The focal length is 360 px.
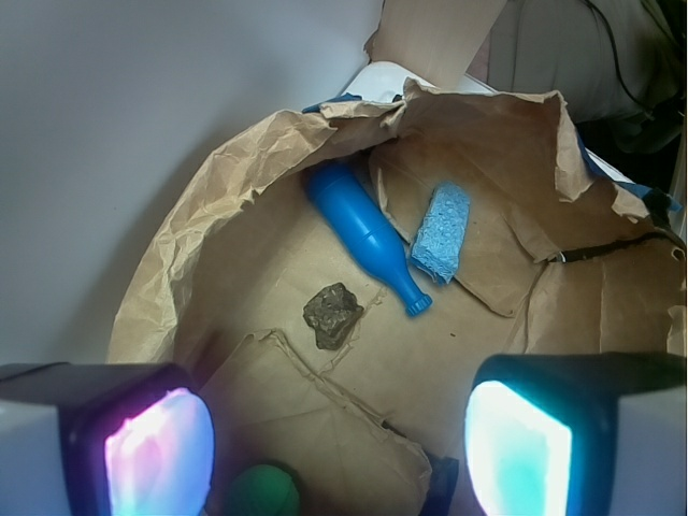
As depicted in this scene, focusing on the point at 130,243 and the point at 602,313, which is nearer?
the point at 130,243

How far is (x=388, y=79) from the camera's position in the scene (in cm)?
28.3

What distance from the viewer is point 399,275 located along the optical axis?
0.221 m

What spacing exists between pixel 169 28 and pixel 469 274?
21.6 cm

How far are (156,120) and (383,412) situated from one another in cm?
20.2

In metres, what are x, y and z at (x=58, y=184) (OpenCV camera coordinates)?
(-0.091, -0.027, 0.115)

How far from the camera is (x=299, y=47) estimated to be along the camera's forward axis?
198 millimetres

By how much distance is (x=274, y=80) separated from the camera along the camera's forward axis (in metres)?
0.193

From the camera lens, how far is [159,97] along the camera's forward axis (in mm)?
133

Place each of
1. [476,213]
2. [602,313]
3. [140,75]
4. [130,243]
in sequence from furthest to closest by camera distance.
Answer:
1. [476,213]
2. [602,313]
3. [130,243]
4. [140,75]

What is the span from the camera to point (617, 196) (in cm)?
14.0

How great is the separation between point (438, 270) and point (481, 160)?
3.20 inches

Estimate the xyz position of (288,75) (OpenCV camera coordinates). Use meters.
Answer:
(-0.022, -0.109, 0.202)

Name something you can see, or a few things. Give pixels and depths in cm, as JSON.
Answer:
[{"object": "green ball", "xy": [260, 493], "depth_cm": 18.4}, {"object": "blue sponge", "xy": [440, 232], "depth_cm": 22.4}, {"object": "blue bottle", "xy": [366, 235], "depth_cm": 22.1}, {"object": "rock", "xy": [330, 314], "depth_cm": 20.8}]

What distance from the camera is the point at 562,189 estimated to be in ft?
0.509

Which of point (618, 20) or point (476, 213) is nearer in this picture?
point (476, 213)

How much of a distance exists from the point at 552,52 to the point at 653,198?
0.409 meters

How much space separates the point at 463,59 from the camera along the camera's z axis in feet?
0.835
